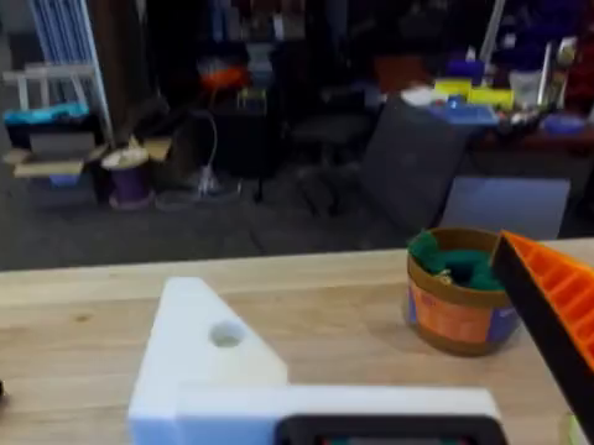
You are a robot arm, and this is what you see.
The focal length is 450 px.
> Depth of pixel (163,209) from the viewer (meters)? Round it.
2.9
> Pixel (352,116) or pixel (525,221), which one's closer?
pixel (525,221)
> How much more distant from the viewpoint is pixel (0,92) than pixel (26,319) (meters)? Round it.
4.9
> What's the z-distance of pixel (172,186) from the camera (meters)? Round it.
3.1
